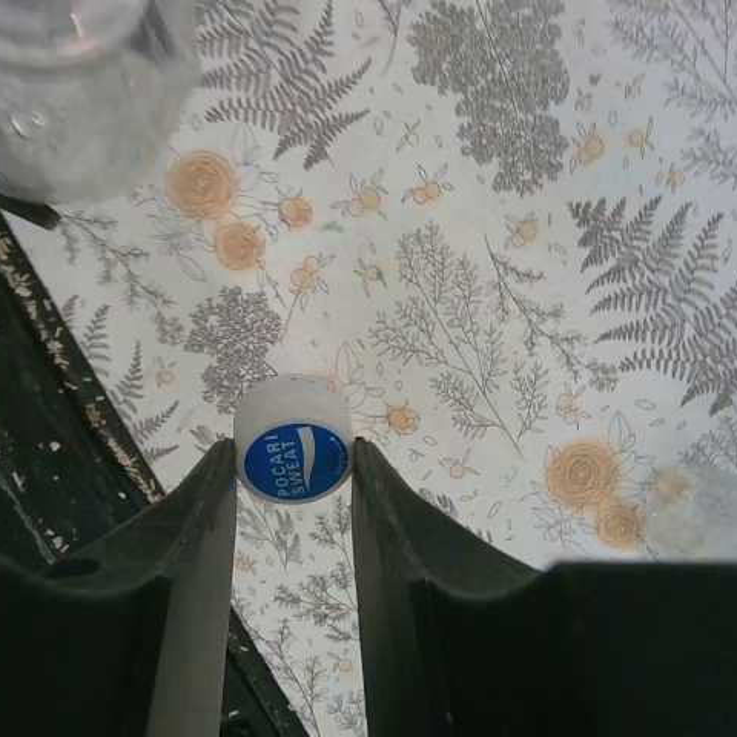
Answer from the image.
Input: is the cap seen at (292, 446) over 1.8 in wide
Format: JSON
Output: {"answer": false}
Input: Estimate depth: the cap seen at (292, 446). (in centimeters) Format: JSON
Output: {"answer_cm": 13.7}
